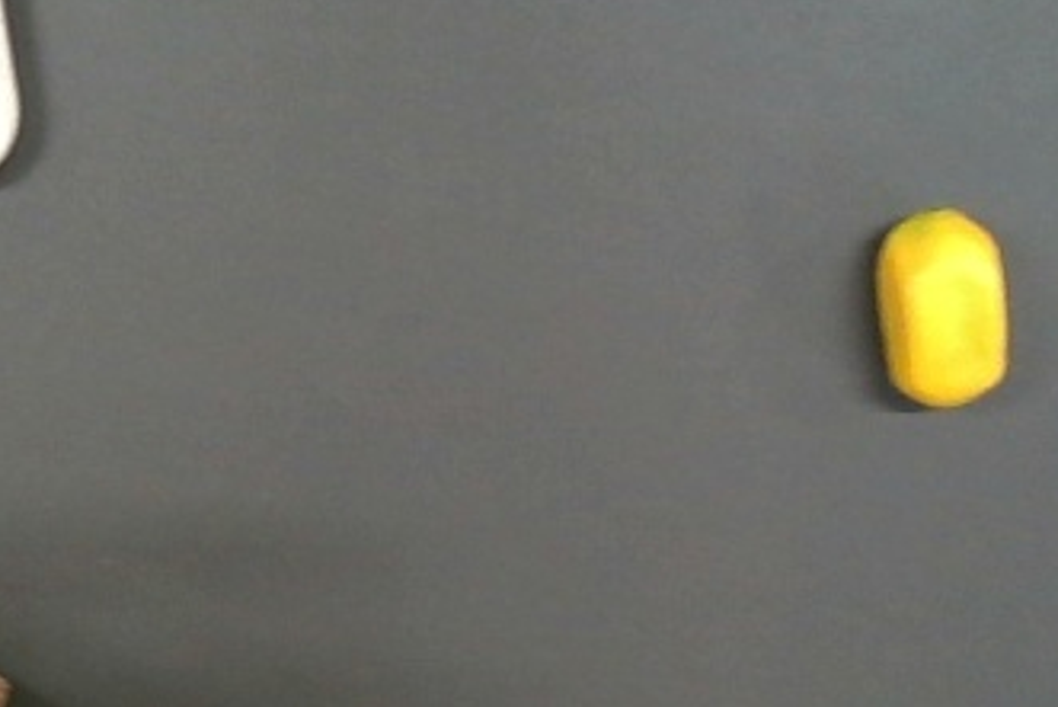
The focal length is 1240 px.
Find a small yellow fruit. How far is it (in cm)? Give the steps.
Position in the image: (941, 276)
Edges: (941, 212), (941, 407)
Span in the image = 407 - 212 = 195 px
Real span: about 7.9 cm
Depth = focal length * real span / span in the image = 1240 * 7.9 / 195 = 50.2 cm
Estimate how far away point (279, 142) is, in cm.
53.0
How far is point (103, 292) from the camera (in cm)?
55.5
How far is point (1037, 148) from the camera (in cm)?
51.3
